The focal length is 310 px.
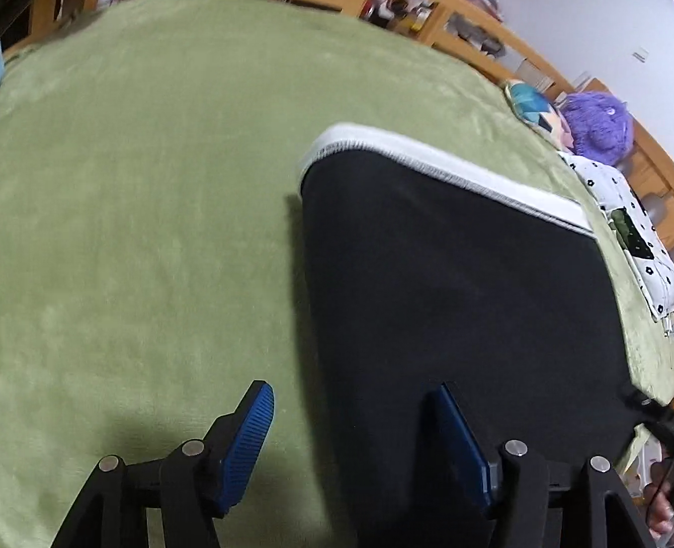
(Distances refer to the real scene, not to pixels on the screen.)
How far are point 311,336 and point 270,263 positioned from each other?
0.172ft

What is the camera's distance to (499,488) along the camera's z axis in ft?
0.189

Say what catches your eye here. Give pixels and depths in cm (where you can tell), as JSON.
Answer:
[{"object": "white band", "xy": [439, 169]}, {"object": "curved wooden bed rail", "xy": [436, 25]}, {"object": "plush green bed cover", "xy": [122, 239], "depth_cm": 16.3}, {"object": "white spotted pillow", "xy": [636, 239]}, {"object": "black pants", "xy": [459, 320], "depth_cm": 16.0}, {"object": "fuzzy purple plush toy", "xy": [597, 123]}]

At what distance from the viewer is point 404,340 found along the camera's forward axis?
0.473ft

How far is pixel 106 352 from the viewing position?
0.408 feet

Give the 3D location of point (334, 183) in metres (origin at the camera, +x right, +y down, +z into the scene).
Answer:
(-0.002, -0.055, 0.184)

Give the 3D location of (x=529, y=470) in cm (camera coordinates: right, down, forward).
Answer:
(5.0, 5.0, 5.7)

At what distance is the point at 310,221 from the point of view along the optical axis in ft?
0.597

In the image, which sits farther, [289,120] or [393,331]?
[289,120]

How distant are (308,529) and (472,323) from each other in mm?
141

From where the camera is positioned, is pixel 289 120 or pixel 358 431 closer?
pixel 358 431

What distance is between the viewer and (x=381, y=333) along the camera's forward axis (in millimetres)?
143

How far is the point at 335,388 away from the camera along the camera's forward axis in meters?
0.130

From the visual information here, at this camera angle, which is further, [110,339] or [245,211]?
[245,211]

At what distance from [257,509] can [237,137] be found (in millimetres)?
278

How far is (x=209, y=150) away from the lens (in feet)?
0.763

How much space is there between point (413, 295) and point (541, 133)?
1.027m

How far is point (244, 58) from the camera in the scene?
36.5 cm
